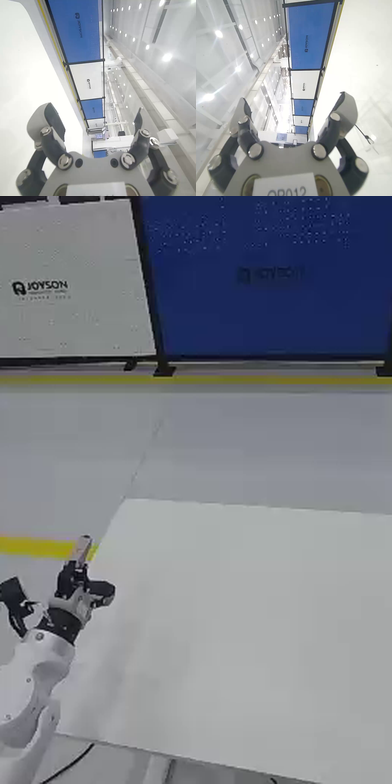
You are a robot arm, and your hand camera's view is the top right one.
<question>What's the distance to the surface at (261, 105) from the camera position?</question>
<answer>approximately 6890 millimetres</answer>
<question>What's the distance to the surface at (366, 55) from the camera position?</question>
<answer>approximately 193 millimetres</answer>
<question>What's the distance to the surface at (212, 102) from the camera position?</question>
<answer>approximately 3581 millimetres</answer>
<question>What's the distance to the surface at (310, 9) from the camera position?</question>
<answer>approximately 1566 millimetres</answer>
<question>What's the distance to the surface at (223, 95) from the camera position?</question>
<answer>approximately 4047 millimetres</answer>
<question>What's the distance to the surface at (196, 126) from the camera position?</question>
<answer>approximately 3135 millimetres</answer>
